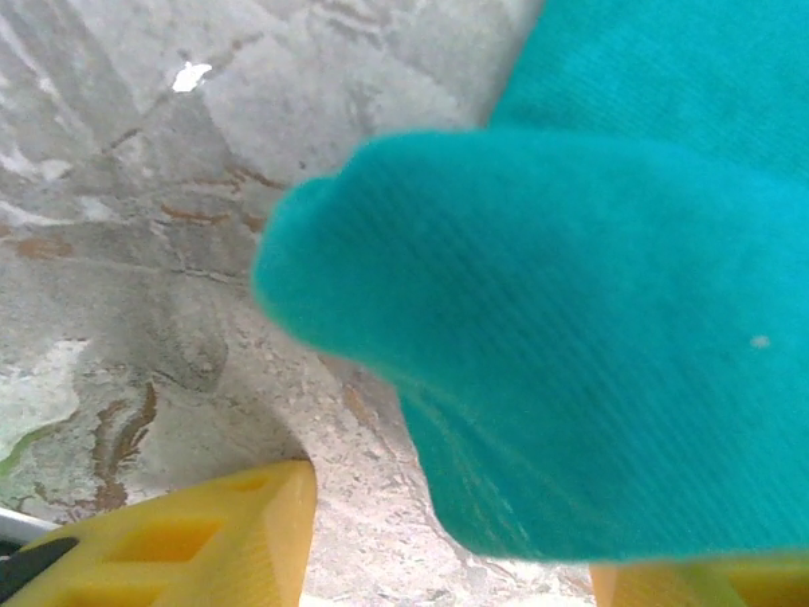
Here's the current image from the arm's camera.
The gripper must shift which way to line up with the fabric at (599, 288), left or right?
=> Right
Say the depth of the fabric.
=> 6 centimeters
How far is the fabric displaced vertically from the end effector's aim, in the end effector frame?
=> Up: 5 centimeters
